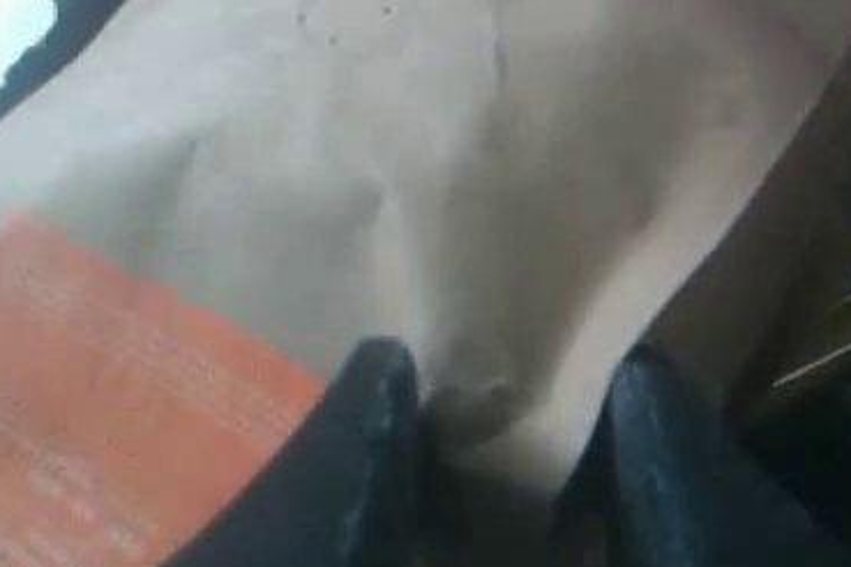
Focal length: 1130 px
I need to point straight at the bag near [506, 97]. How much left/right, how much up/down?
0.1cm right / 2.7cm up
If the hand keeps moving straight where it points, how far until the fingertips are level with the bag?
2.8cm
